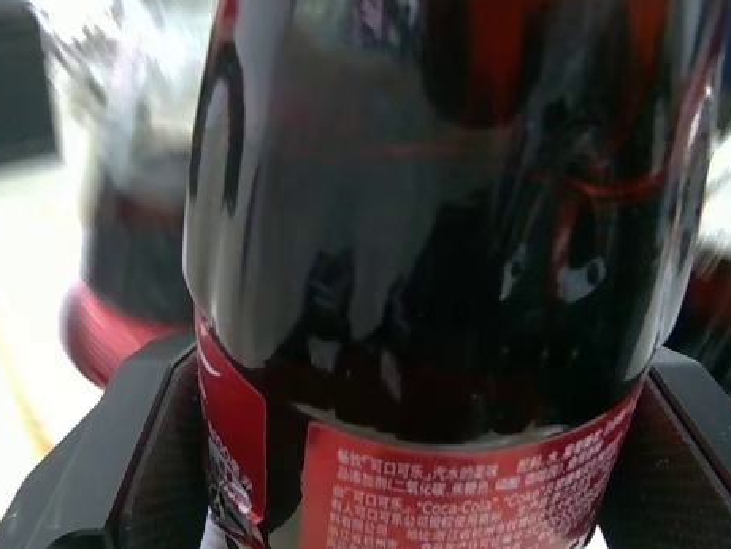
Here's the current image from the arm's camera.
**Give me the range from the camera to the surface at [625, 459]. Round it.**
~3 inches.

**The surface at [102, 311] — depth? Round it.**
~5 inches.

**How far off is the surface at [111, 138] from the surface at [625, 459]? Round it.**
~4 inches.

